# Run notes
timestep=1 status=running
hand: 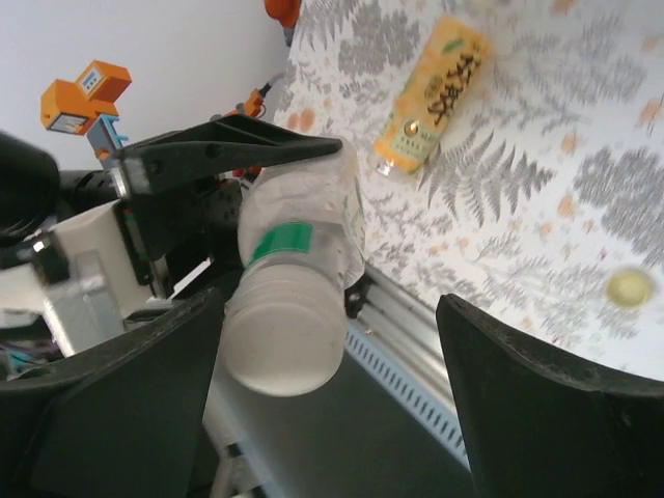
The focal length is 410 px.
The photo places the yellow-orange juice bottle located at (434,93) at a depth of 42.6 cm.
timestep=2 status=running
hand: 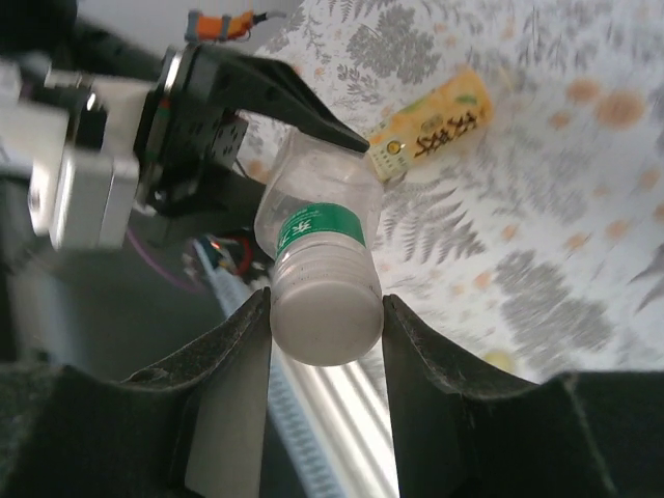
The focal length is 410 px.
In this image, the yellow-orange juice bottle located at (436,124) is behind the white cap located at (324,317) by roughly 30.9 cm.
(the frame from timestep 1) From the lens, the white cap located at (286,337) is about 12.6 cm away.
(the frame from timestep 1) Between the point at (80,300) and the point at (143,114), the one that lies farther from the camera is the point at (143,114).
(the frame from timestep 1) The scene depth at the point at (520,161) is 41.1 cm.
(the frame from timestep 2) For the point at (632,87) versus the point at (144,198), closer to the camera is the point at (144,198).
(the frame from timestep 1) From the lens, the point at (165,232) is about 22.8 cm away.
